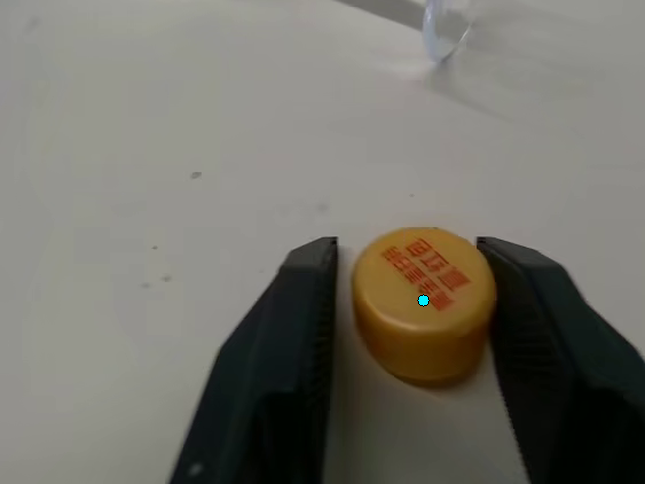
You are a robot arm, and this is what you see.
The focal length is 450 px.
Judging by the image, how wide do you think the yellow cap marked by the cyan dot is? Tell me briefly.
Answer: Approximately 27 mm.
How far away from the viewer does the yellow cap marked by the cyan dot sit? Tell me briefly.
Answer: 87 mm from the camera.
